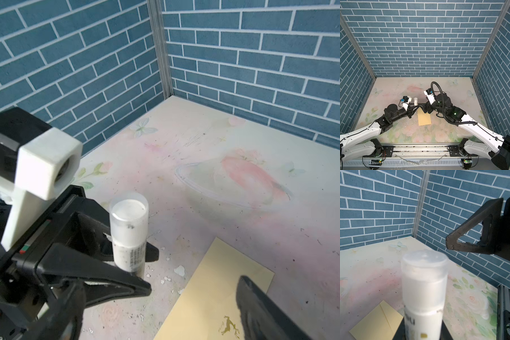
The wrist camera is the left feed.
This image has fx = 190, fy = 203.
Operator: Sideways distance, fingertips to the white glue stick at column 129, row 232 (m)? Just the number. Positive means right.
Robot: -0.016
Operator: How far should the end effector advance along its axis to be level with the white glue stick at column 129, row 232 (m)? Just the number.
Robot: 0.031
Operator: Tell me whether the white glue stick at column 129, row 232 is above or below the gripper axis in the wrist view, and how far. (in m) Just the number. Count up as positive.
Robot: 0.005
